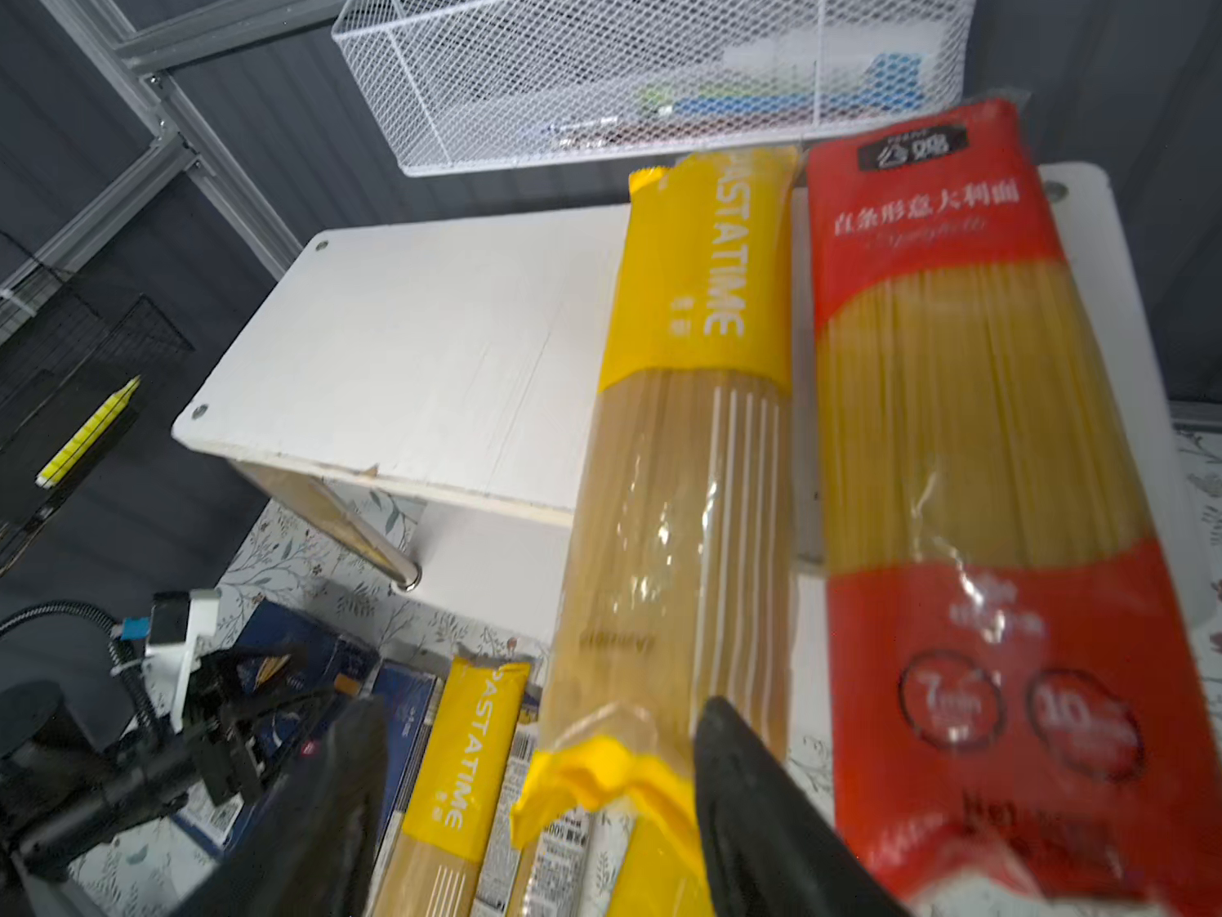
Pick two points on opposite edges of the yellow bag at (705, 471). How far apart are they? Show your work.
Actual size ≈ 27.9 cm
Opposite edges: (642, 814), (766, 148)
Apparent size = √((766 − 642)² + (814 − 148)²) = 677 px
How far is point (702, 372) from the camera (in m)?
0.211
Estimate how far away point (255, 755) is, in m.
0.416
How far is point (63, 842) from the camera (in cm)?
38.2
